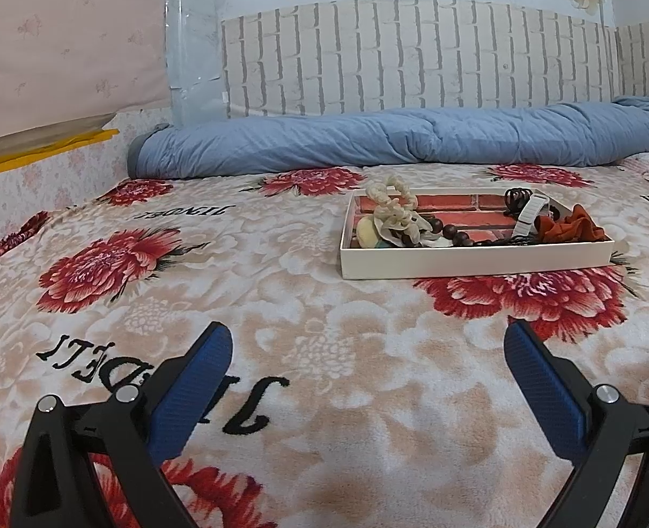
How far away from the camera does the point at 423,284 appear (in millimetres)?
322

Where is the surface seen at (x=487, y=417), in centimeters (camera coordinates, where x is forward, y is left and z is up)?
(17.3, -9.7, -9.8)

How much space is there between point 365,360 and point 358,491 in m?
0.108

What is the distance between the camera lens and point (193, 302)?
0.325 metres

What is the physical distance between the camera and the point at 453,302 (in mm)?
289

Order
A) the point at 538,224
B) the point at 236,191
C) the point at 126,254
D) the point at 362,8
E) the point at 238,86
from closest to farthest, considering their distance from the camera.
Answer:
the point at 538,224 → the point at 126,254 → the point at 236,191 → the point at 362,8 → the point at 238,86

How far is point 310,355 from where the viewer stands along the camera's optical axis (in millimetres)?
250

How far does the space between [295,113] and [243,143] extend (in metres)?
0.446

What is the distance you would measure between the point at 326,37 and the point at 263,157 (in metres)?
0.638

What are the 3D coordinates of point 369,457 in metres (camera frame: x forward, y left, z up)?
(0.163, -0.022, -0.110)

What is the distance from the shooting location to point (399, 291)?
1.043ft

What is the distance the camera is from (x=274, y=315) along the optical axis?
29.8cm

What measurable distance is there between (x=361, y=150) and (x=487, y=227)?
0.518 metres

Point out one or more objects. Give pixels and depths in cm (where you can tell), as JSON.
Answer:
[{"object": "bed", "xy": [312, 319], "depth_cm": 29.0}, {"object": "white band", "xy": [530, 217]}, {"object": "shallow box", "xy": [473, 262], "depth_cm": 31.3}]

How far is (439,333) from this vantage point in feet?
0.839

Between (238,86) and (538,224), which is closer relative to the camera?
(538,224)

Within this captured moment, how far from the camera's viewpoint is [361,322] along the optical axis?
28.2cm

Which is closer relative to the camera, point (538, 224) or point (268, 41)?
point (538, 224)
